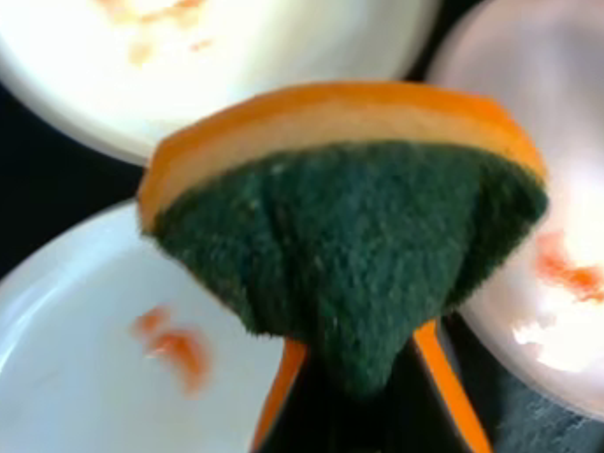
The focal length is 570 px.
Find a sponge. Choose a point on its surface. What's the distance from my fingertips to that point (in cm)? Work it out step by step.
Where the fingertips would meet: pixel (363, 357), depth ≈ 9.5 cm
Sponge: pixel (341, 201), depth ≈ 7.0 cm
Ahead = object depth - fingertip depth = 7.0 - 9.5 = -2.5 cm
Right of the fingertips ≈ -0.2 cm
Down from the fingertips ≈ -2.8 cm
Straight-line distance = √(ahead² + right² + down²) = √((-2.5)² + (-0.2)² + (-2.8)²) = 3.8 cm
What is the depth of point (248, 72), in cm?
24.6
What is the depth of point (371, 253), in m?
0.072
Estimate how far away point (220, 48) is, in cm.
24.4
